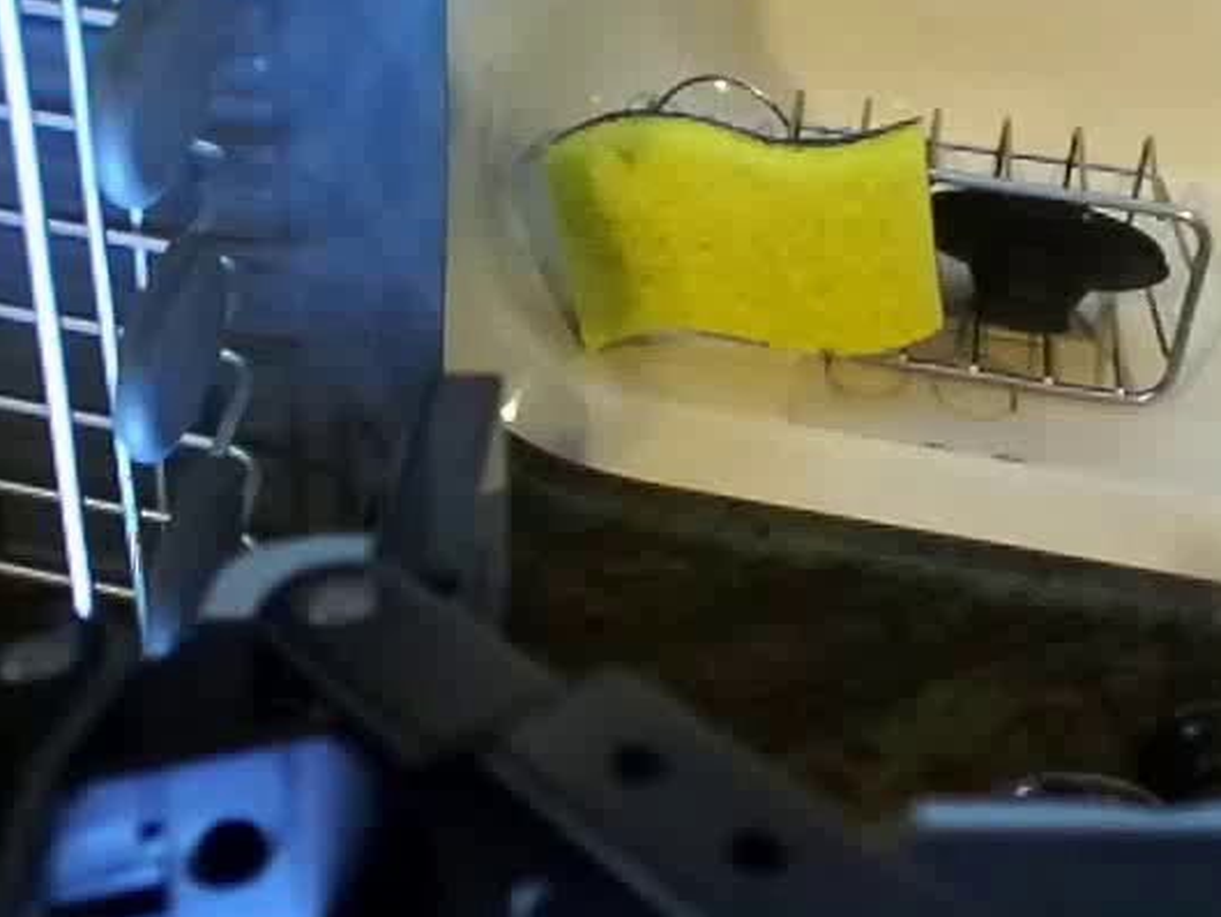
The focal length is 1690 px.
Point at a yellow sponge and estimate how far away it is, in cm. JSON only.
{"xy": [740, 236], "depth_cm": 51.0}
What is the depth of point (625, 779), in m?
0.090
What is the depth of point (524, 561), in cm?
52.9
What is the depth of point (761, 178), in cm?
49.9
